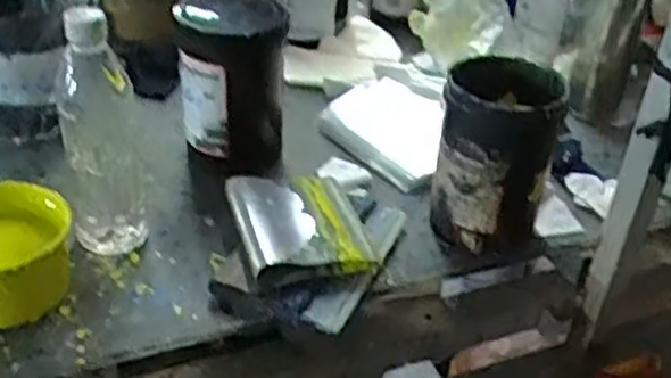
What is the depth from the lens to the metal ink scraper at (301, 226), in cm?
68.2
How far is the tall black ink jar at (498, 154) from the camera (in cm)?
70.2
